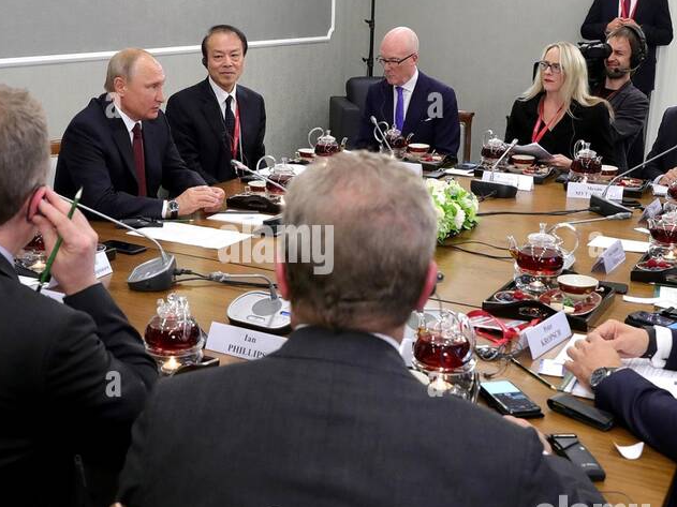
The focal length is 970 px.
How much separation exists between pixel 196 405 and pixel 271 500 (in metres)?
0.14

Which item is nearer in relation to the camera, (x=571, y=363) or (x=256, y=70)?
(x=571, y=363)

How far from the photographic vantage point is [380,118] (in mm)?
5076

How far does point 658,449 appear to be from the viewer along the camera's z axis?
5.35 feet

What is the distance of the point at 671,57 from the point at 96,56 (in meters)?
4.35

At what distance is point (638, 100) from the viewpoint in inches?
203

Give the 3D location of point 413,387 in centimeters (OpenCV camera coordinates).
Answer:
(8, 15, 109)

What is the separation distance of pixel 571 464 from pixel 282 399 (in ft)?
1.95

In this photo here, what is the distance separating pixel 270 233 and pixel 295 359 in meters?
1.87

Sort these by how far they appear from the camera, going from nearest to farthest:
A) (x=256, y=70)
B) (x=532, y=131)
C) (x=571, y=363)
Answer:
(x=571, y=363) < (x=532, y=131) < (x=256, y=70)

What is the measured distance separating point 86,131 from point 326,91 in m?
4.40

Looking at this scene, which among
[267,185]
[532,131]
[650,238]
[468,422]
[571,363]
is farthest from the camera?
[532,131]

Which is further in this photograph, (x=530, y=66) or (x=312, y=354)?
(x=530, y=66)

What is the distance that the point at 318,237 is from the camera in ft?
3.84

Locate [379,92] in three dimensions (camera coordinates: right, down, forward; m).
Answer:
(0.21, -0.83, 5.08)

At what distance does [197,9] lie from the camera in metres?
5.93

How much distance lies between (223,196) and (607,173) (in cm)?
176

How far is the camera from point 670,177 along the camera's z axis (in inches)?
154

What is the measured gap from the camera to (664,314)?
2290 mm

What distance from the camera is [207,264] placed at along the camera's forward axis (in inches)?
104

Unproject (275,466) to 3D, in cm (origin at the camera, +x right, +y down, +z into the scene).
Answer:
(-7, 23, 101)

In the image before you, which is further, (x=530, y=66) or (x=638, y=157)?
(x=530, y=66)

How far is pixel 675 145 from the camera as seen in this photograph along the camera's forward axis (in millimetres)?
4325
